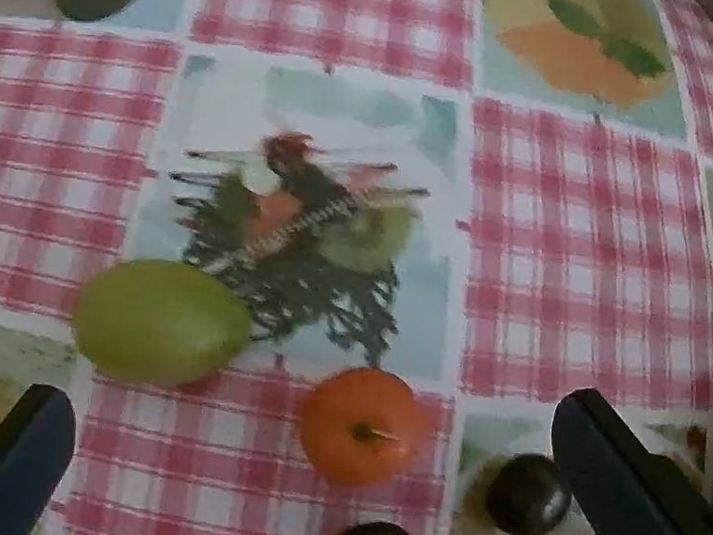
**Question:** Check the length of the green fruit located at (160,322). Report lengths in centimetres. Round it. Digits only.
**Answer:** 6

